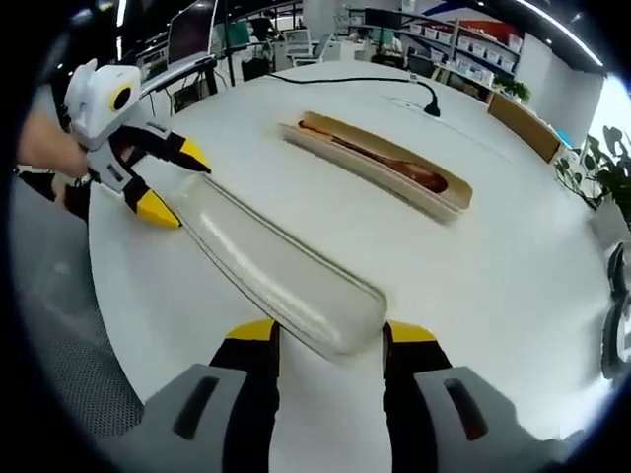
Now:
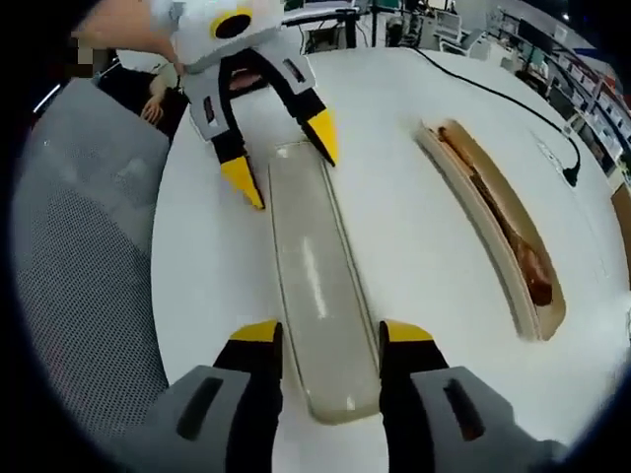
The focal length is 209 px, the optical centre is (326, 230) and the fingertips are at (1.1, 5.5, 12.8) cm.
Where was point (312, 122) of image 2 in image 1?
[183, 150]
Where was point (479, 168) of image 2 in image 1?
[338, 133]
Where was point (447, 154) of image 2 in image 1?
[309, 135]
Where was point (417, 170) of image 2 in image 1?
[291, 158]
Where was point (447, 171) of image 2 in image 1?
[315, 148]
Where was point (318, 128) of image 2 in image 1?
[189, 151]
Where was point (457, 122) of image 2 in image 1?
[310, 111]
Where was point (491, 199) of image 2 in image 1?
[356, 146]
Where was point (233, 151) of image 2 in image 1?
[141, 192]
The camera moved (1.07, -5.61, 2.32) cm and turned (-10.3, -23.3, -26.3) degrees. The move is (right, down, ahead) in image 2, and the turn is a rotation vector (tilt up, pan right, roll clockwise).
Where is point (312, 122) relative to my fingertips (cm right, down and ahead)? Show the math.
Match in image 1: (183, 150)
Lens distortion: too large to triangulate
Depth by eye ≈ 14.7 cm
Right of the camera ≈ -1.1 cm
Down from the camera ≈ -8.3 cm
Offset = (right, down, depth) − fingertips = (-1.1, -8.3, 14.7) − (1.1, 5.5, 12.8) = (-2.2, -13.8, 1.9) cm
Between the fingers? no
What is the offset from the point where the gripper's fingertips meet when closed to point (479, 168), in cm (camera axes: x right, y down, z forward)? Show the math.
Match in image 1: (338, 133)
Lens distortion: too large to triangulate
Depth by eye ≈ 15.8 cm
Right of the camera ≈ 15.1 cm
Down from the camera ≈ -6.0 cm
Offset = (right, down, depth) − fingertips = (15.1, -6.0, 15.8) − (1.1, 5.5, 12.8) = (14.0, -11.5, 3.0) cm
Between the fingers? no
